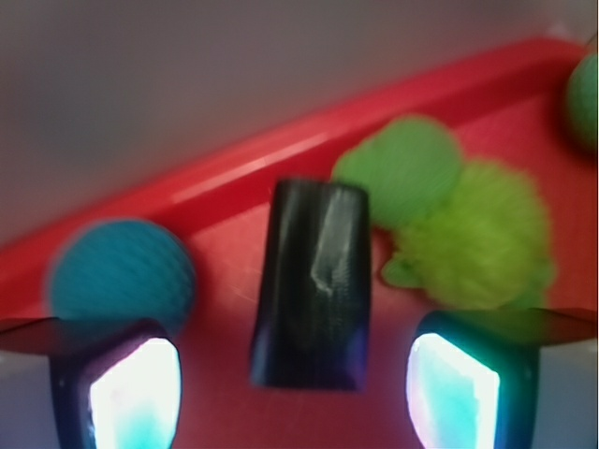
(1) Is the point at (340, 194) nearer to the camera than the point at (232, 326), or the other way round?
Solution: The point at (340, 194)
